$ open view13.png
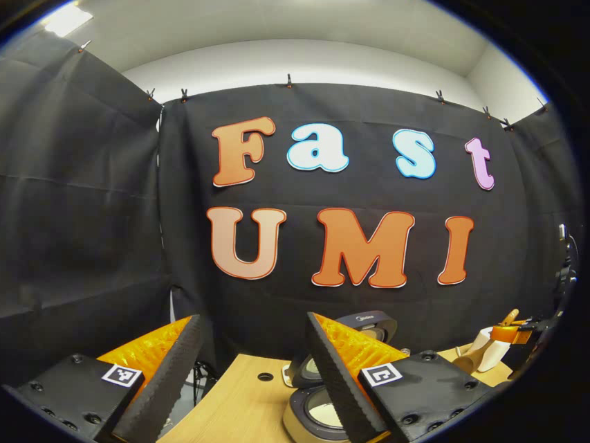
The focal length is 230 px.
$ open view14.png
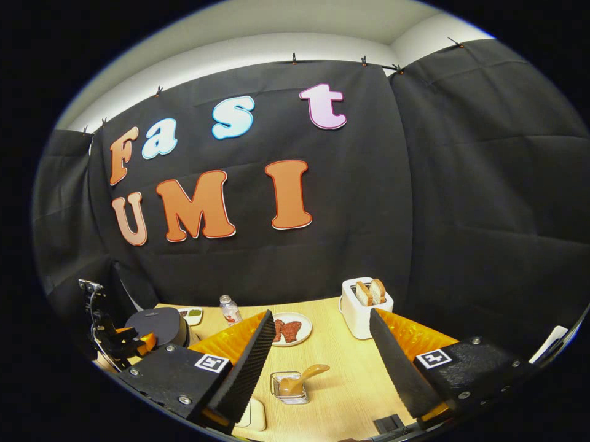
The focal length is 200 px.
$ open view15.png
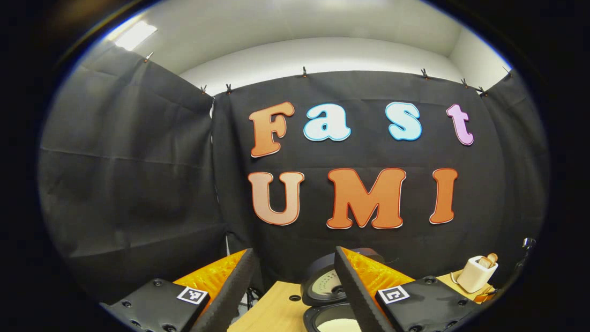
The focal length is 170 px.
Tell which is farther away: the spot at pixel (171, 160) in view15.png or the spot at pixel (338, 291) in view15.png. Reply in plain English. The spot at pixel (171, 160) in view15.png lies farther out.
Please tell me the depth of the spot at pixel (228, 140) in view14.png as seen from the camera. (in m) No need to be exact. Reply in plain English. I'd estimate 0.73 meters.
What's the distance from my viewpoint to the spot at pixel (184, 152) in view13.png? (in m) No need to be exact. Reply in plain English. Close to 0.87 meters.
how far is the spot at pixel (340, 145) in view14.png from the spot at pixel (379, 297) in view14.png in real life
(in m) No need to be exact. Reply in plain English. They're about 0.67 meters apart.
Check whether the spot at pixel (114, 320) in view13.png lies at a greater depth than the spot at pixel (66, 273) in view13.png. Yep.
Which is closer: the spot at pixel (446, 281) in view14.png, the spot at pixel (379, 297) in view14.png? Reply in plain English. Should be the spot at pixel (379, 297) in view14.png.
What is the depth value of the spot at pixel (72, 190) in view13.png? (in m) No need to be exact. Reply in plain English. Depth: 0.39 meters.
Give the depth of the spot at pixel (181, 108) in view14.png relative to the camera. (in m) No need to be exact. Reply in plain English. About 0.67 meters from the camera.
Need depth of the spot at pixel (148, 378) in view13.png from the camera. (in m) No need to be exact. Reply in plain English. Depth: 0.06 meters.
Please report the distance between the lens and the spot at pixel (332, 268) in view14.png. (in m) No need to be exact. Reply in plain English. 0.84 meters from the camera.
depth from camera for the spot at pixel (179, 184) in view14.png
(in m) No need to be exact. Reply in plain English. Approximately 0.74 meters.
